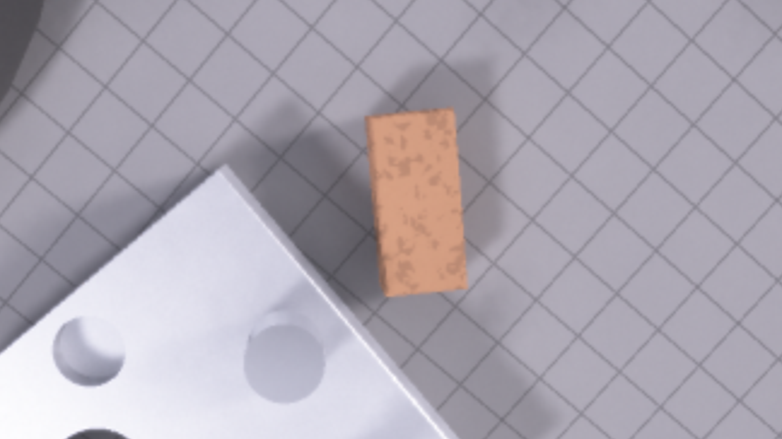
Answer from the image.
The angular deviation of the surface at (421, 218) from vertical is 90 degrees.
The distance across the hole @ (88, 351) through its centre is 2.2 centimeters.
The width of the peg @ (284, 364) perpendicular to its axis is 2.3 centimeters.
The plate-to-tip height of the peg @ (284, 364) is 1.7 centimeters.
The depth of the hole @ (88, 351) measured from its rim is 0.9 centimeters.
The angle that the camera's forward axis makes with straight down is 9 degrees.
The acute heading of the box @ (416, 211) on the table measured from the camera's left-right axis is 85 degrees.
